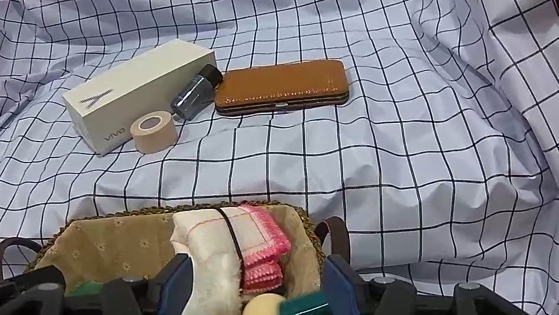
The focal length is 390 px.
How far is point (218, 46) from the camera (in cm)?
59.3
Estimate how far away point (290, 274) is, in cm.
30.1
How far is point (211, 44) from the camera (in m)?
0.60
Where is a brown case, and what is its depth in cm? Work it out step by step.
Location: (300, 85)
Edge pixels: (215, 95), (346, 80)
Size in the image = sqrt((346 - 215)^2 + (95 - 80)^2) = 132 px
Real size: about 15.0 cm
Depth = focal length * real size / size in the image = 390 * 15.0 / 132 = 44.3 cm
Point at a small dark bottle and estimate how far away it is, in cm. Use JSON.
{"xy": [198, 92], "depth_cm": 44.4}
